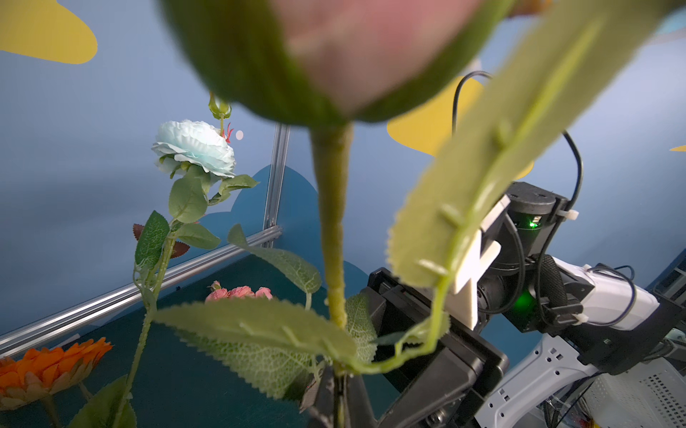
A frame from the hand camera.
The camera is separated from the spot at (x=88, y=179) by 0.411 m.
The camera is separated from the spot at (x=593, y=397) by 0.618 m.
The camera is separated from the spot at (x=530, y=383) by 0.417 m.
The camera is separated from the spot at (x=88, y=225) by 0.437 m.
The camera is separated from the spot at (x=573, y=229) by 0.550 m.
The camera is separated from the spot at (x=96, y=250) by 0.462 m.
